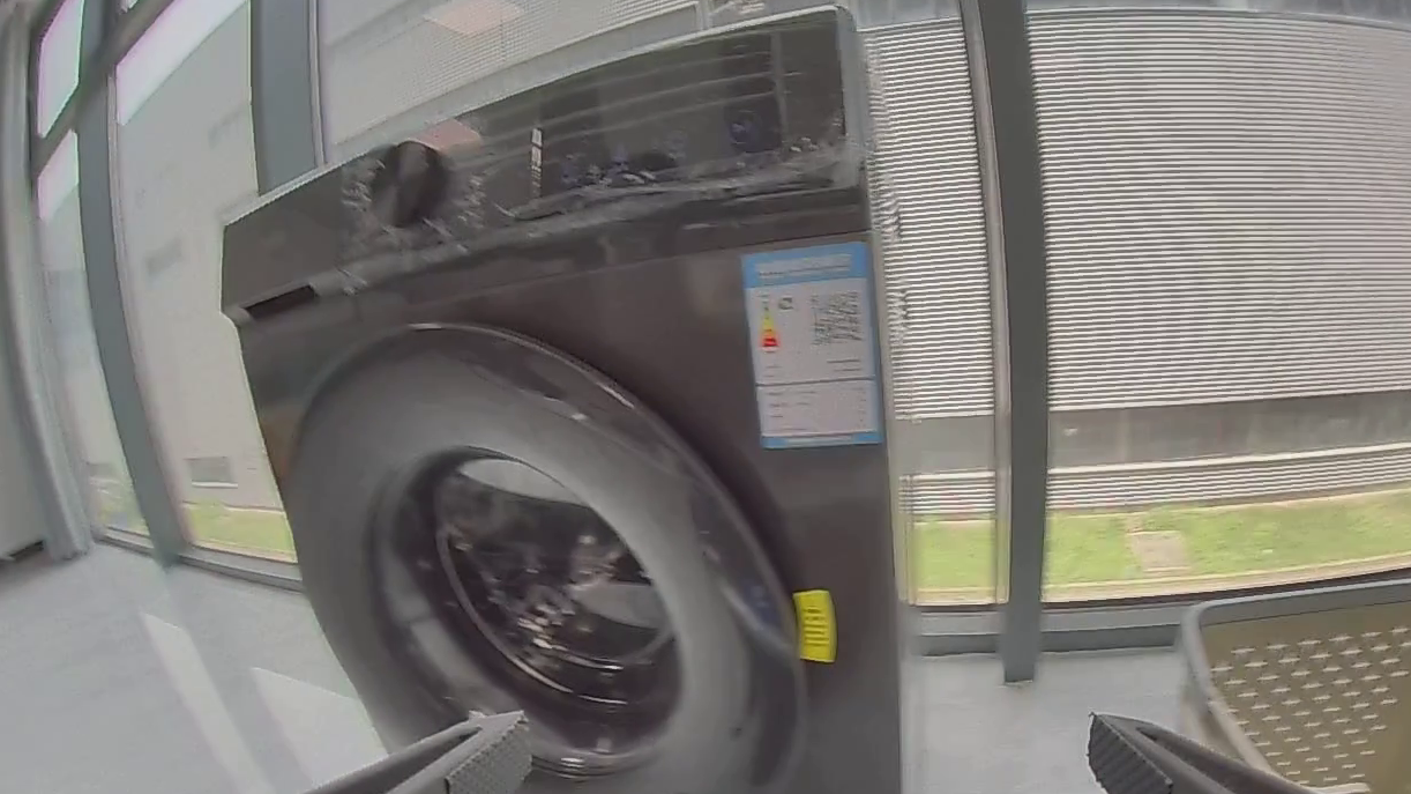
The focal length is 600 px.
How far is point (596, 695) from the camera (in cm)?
49.2
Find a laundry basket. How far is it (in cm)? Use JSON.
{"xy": [1281, 688], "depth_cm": 49.6}
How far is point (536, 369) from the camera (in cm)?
36.3
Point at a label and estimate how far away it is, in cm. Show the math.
Pixel: (811, 311)
Endpoints: (804, 248), (822, 445)
Size in the image = √((822 − 804)² + (445 − 248)²) = 198 px
Actual size ≈ 10.7 cm
Distance = focal length × actual size ÷ size in the image = 600 × 10.7 ÷ 198 = 32.4 cm
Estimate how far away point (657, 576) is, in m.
0.390
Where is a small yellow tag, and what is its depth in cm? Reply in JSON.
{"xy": [819, 625], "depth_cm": 36.7}
